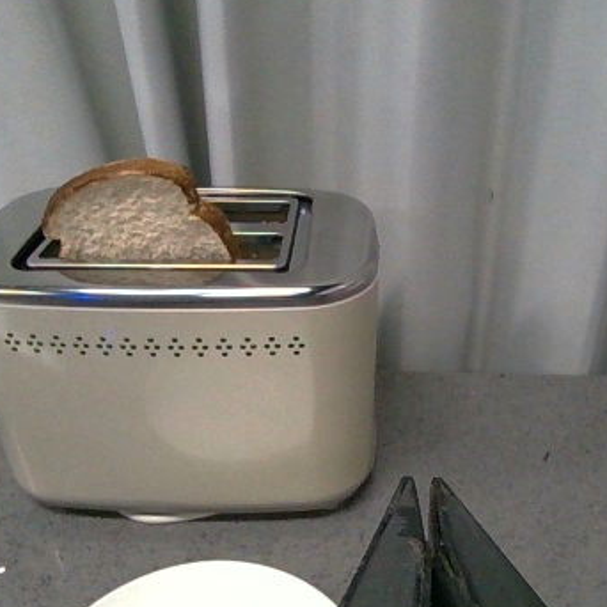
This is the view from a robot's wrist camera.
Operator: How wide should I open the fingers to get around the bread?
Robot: Around 60 millimetres.
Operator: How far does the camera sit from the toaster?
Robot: Around 416 millimetres.
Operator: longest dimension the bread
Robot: Around 96 millimetres.
